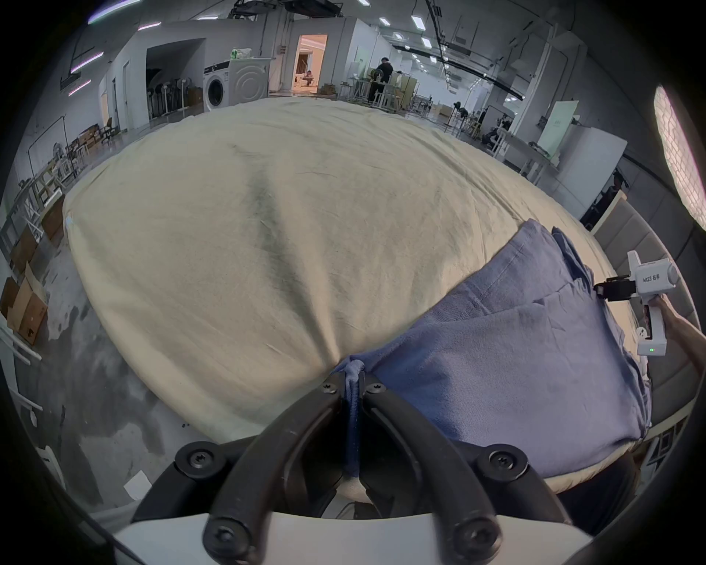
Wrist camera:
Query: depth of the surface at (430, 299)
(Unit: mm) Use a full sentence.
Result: The picture puts the surface at (430, 299) at a depth of 140 mm.
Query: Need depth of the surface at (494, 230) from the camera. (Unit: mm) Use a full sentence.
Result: Along the camera's viewing axis, the surface at (494, 230) is 229 mm out.
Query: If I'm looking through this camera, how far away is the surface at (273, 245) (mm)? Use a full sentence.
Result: The depth at the surface at (273, 245) is 141 mm.
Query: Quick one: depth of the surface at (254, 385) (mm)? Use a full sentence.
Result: In this image, the depth of the surface at (254, 385) is roughly 89 mm.
